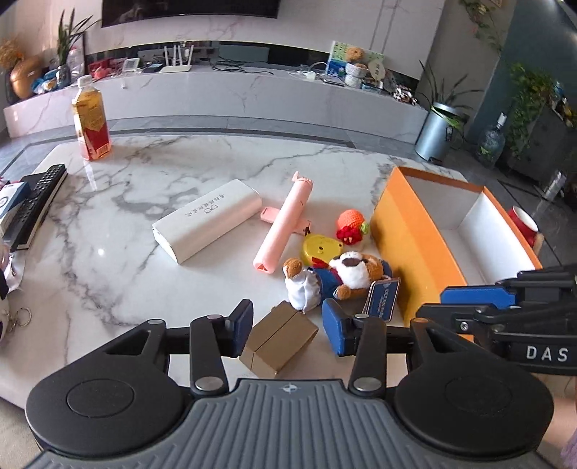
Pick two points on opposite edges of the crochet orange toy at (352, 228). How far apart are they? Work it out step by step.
True size ~ 4.6 cm
Endpoints: (338, 218), (363, 236)
Size in pixels = sqrt((363 - 338)**2 + (236 - 218)**2) = 31 px
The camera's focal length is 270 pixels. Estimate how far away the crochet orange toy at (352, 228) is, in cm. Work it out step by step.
Distance = focal length * true size / size in pixels = 270 * 4.6 / 31 = 40.1 cm
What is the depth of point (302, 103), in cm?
159.7
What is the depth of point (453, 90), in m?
1.589
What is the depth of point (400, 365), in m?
0.268
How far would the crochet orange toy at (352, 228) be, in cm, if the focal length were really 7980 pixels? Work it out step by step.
Distance = focal length * true size / size in pixels = 7980 * 4.6 / 31 = 1184.1 cm
